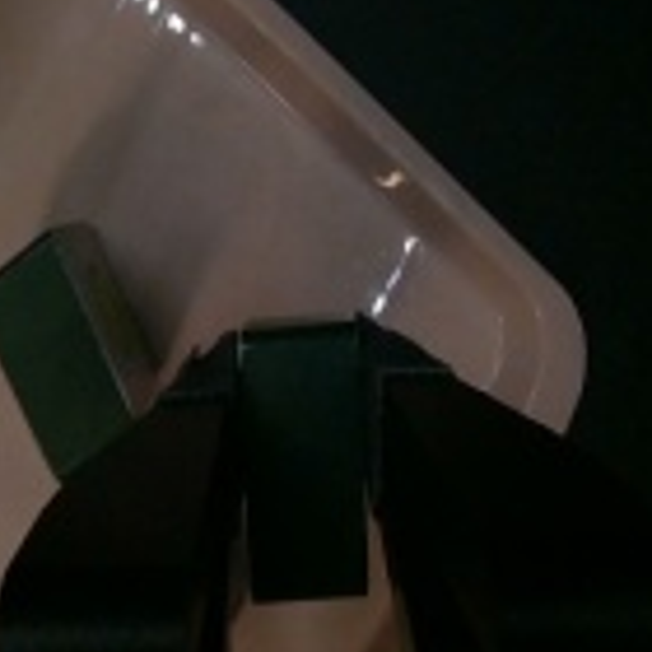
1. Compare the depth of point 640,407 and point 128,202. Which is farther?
point 640,407
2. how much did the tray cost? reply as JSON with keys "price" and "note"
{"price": null, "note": "can't tell the price from a photo"}
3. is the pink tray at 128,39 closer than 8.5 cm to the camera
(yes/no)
no
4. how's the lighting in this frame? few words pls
very dim, with a few bright glints
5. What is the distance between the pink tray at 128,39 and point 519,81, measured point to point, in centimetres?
approximately 10.3 cm
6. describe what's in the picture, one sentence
A dark two-finger gripper holds a green block over a pale, shiny tray with a raised rim, with another green block at the left.
